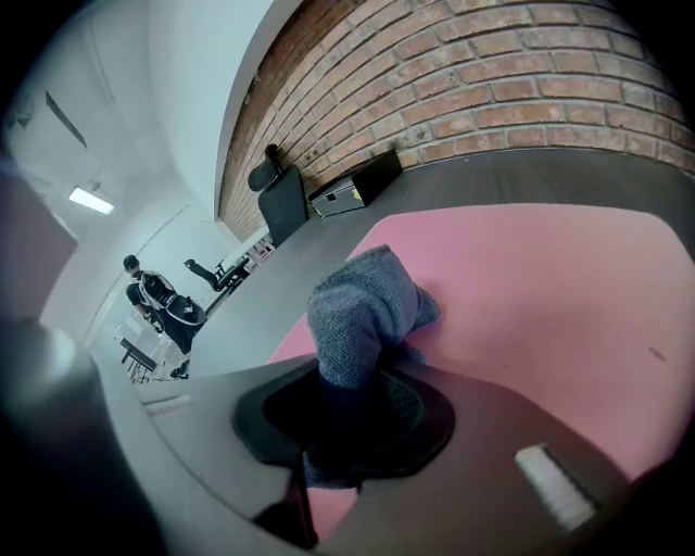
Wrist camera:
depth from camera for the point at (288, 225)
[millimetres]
835 millimetres
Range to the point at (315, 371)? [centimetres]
7.8 centimetres
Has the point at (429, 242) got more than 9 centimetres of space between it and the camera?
Yep
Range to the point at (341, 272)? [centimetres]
10.1 centimetres
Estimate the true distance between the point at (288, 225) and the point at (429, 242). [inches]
31.4 inches
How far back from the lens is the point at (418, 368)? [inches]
2.9 inches
